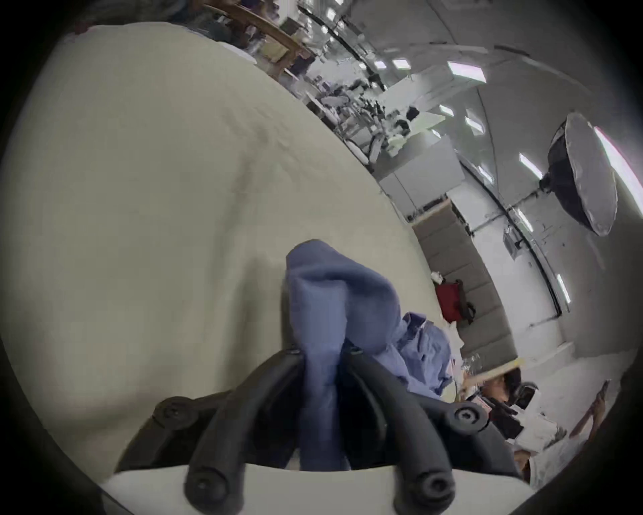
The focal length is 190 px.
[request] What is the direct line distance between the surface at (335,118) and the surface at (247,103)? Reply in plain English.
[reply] The real-world distance between the surface at (335,118) and the surface at (247,103) is approximately 11.7 ft.
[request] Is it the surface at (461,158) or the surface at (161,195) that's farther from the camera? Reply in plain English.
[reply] When the surface at (461,158) and the surface at (161,195) are compared by camera distance, the farther is the surface at (461,158).
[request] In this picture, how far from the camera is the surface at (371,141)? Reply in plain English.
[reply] The distance between the camera and the surface at (371,141) comes out to 8.6 ft.
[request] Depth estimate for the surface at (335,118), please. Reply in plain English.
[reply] In camera coordinates, the surface at (335,118) has a depth of 9.6 ft.
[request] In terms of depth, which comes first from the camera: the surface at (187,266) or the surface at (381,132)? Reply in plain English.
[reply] Measured from the camera, the closer of the surface at (187,266) and the surface at (381,132) is the surface at (187,266).
